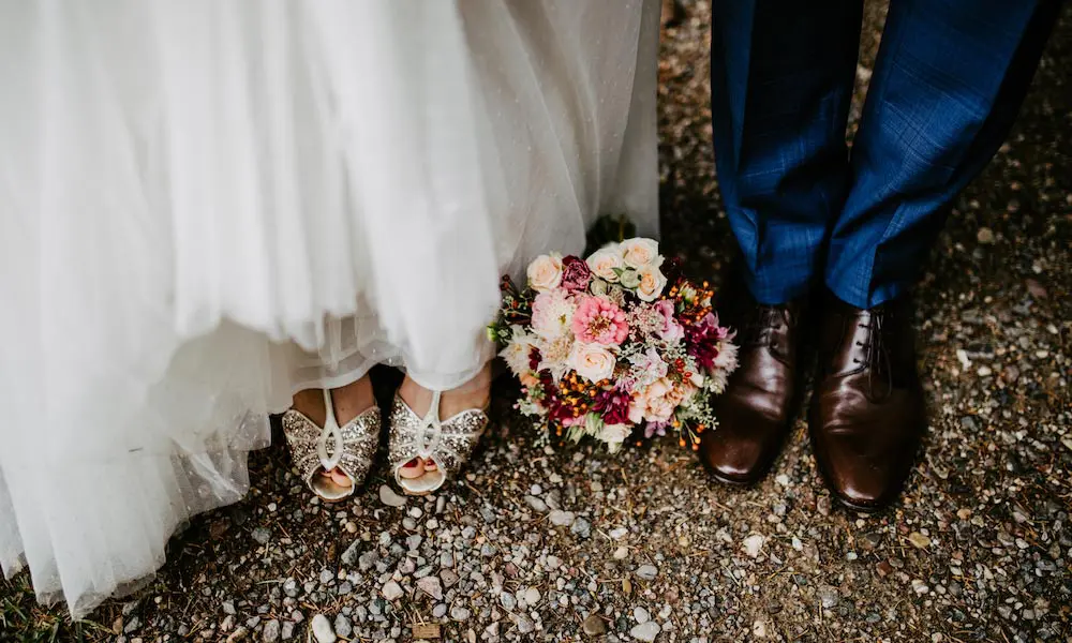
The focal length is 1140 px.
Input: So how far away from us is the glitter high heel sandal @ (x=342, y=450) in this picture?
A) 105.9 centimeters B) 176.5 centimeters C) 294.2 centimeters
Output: A
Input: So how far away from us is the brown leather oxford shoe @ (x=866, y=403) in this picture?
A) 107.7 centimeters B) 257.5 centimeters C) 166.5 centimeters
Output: A
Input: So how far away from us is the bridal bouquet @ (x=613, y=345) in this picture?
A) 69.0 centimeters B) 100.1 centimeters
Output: B
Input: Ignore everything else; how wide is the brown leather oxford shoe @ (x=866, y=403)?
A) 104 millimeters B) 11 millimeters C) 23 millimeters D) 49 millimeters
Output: A
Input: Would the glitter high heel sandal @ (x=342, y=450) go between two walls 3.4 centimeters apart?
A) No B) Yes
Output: A
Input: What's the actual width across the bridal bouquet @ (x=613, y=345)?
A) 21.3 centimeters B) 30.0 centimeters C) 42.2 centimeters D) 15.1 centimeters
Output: A
